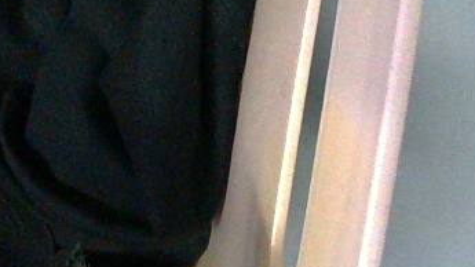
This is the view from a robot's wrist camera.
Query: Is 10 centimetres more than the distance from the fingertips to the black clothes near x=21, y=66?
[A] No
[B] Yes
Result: A
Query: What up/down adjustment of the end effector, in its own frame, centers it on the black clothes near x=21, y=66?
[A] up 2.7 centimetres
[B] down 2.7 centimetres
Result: B
